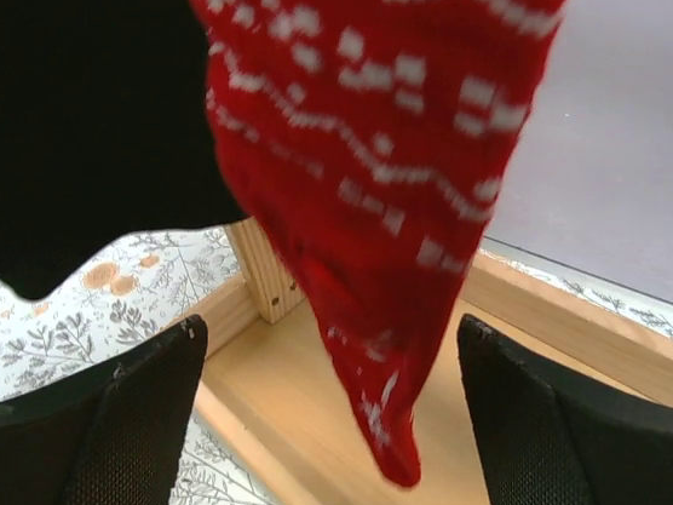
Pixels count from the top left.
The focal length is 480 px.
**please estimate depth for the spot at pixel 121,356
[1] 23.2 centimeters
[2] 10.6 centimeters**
[2]

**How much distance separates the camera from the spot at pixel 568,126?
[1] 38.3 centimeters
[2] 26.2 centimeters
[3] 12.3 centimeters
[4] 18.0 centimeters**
[1]

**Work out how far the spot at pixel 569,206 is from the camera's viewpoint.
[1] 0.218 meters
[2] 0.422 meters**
[2]

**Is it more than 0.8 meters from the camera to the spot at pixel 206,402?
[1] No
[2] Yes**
[1]

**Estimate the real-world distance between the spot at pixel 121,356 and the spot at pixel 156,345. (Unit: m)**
0.009 meters.

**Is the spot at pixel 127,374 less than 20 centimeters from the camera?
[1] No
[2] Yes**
[2]

